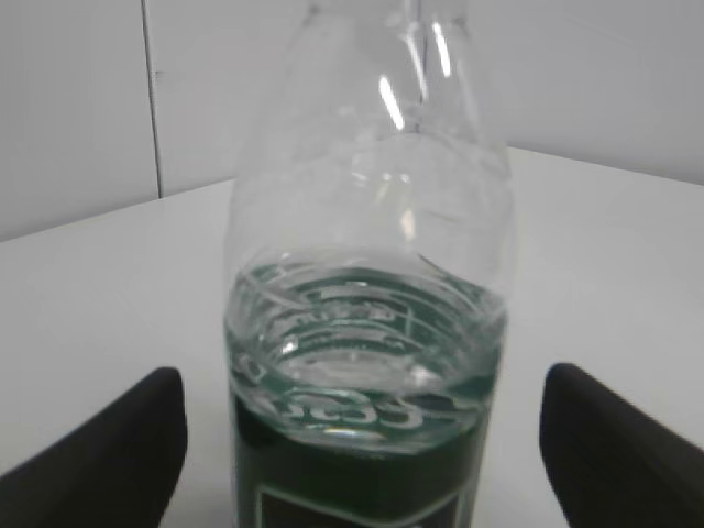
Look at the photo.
lens-to-spot at pixel <186, 475> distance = 18.9cm.
lens-to-spot at pixel <205, 323> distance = 27.4cm.
lens-to-spot at pixel <261, 127> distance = 49.9cm.
lens-to-spot at pixel <220, 227> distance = 38.3cm.
lens-to-spot at pixel <17, 87> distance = 33.0cm.
lens-to-spot at pixel <626, 318> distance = 30.1cm.
depth of the spot at pixel <339, 77> = 56.1cm.
the spot at pixel <17, 87> → the spot at pixel <220, 227> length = 14.7cm.
